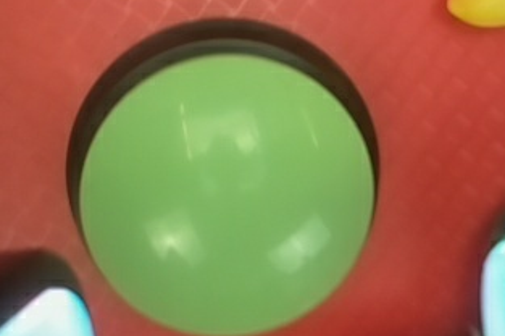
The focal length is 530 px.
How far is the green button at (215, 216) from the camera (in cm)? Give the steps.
True size ~ 6.8 cm
Edge pixels: (163, 321), (290, 67)
Size in the image = sqrt((290 - 163)**2 + (321 - 67)**2) = 284 px
Depth = focal length * true size / size in the image = 530 * 6.8 / 284 = 12.7 cm
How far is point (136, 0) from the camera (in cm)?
15.1
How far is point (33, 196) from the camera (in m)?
0.154
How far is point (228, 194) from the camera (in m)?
0.122
